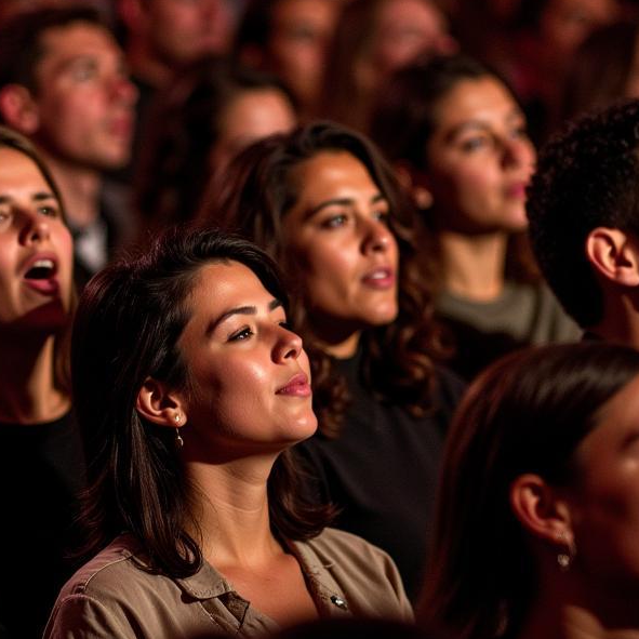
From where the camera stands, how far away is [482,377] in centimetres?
485

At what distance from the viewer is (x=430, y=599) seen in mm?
4810

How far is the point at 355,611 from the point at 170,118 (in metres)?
3.72

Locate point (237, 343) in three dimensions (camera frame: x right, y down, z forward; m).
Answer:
(-0.13, 0.04, 5.69)

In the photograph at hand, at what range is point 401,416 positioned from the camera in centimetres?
709

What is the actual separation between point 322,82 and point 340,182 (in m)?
4.07

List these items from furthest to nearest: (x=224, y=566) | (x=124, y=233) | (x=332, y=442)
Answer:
(x=124, y=233) → (x=332, y=442) → (x=224, y=566)

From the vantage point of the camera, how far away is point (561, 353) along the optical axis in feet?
15.6

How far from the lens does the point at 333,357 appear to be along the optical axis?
278 inches

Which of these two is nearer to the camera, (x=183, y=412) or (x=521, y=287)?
(x=183, y=412)

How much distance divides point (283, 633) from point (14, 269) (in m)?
3.32

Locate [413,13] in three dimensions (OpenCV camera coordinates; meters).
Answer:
(0.28, -0.92, 11.12)

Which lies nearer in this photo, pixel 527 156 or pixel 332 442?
pixel 332 442

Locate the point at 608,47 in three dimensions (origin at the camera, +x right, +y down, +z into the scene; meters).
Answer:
(0.79, -0.74, 10.12)

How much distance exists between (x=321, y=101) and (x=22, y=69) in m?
1.53

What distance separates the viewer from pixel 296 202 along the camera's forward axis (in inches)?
285

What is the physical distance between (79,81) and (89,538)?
424cm

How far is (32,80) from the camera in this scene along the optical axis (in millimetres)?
9727

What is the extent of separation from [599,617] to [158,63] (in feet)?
25.4

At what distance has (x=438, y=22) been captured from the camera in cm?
1137

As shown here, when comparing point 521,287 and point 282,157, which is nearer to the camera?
point 282,157

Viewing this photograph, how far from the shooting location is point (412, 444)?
6949 mm

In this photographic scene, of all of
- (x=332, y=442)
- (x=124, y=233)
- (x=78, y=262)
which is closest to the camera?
(x=332, y=442)
